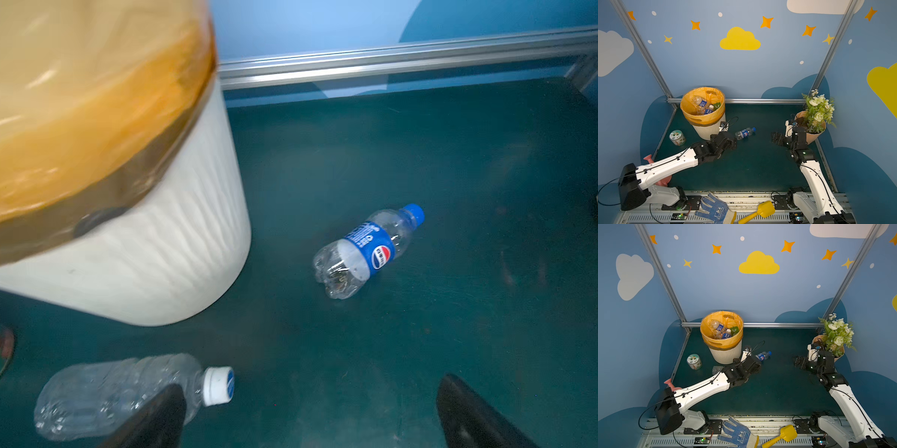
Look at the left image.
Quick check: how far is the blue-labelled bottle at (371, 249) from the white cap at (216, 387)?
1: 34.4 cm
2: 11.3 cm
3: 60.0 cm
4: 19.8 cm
4
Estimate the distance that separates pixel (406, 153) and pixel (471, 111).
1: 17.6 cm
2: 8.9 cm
1
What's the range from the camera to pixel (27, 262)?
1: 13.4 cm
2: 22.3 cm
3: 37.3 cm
1
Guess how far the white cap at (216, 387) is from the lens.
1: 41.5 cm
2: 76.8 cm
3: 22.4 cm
3
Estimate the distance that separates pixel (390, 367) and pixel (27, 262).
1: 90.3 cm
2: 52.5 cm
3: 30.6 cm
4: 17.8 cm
3
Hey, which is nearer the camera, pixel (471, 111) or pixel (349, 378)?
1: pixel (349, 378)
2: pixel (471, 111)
1
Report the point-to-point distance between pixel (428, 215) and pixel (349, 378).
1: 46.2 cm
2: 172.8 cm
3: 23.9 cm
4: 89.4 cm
3
